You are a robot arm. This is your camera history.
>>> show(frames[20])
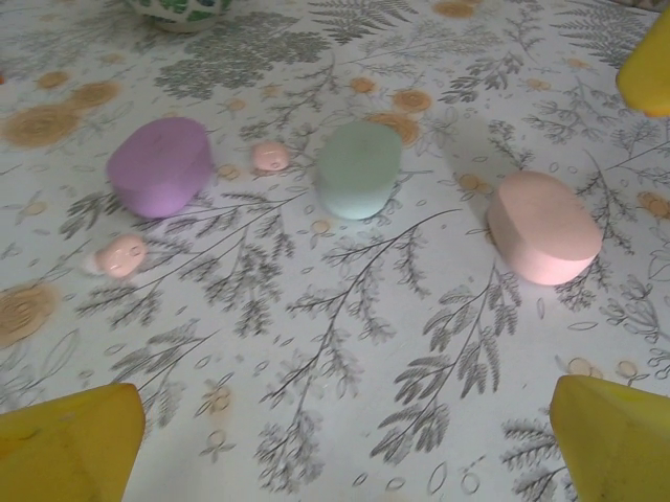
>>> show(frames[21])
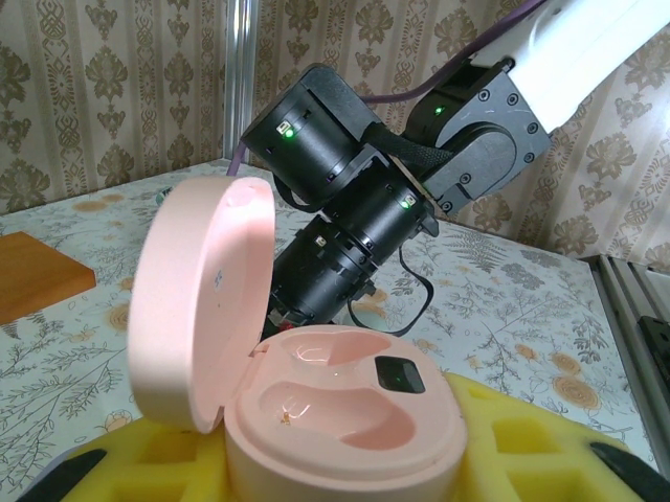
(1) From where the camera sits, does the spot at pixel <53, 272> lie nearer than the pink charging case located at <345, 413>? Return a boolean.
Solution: false
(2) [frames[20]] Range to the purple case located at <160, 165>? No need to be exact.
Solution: 20 cm
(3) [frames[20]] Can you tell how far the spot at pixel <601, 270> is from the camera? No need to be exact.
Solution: 20 cm
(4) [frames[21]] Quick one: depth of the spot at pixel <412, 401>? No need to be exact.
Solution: 7 cm
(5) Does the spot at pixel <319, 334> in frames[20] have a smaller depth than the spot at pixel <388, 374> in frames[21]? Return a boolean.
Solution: false
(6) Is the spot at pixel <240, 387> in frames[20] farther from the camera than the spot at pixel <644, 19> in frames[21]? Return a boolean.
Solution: false
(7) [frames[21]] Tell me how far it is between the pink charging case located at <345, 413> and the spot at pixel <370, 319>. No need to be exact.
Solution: 35 cm
